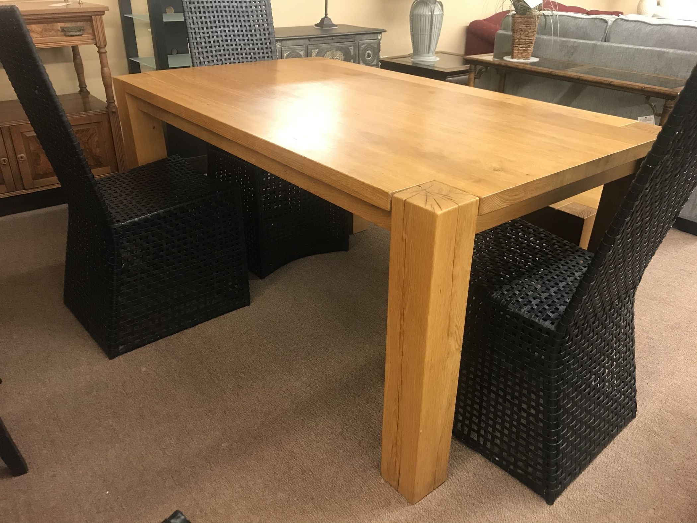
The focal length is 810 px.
Given the black woven chair seat at [154, 188] and the wicker basket, return the one farther from the camera.
The wicker basket
